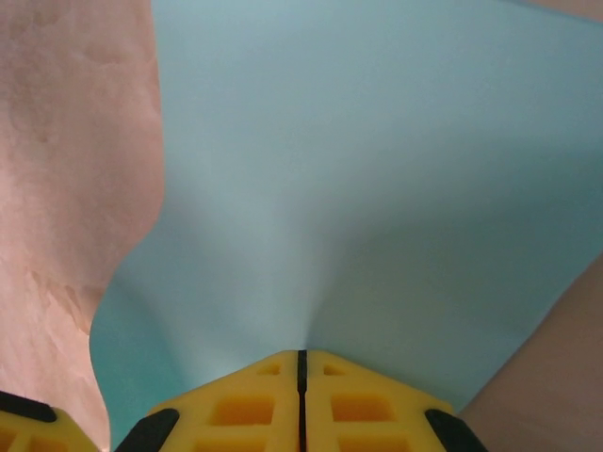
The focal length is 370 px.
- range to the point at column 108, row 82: 12cm.
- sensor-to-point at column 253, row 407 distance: 7cm.
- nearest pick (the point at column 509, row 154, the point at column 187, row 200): The point at column 509, row 154.
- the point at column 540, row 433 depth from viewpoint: 7cm.
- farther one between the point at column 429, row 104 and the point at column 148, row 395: The point at column 148, row 395.
